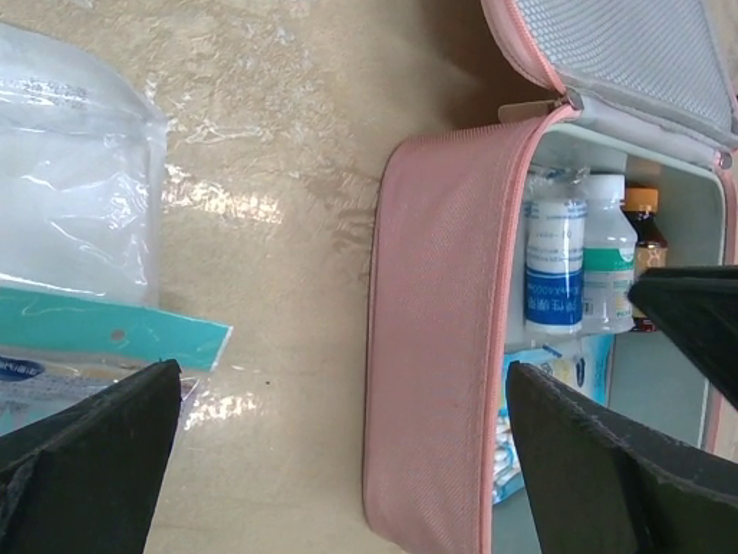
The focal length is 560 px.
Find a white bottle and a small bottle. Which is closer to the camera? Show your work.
White bottle: at (610, 238), depth ~ 34.4 cm
Small bottle: at (642, 201), depth ~ 38.3 cm
Comparison: 34.4 < 38.3
Closer: white bottle
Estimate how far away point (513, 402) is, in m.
0.140
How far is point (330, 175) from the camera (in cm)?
25.9
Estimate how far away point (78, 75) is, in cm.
18.5
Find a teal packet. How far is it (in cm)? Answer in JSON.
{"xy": [45, 349], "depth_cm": 17.3}
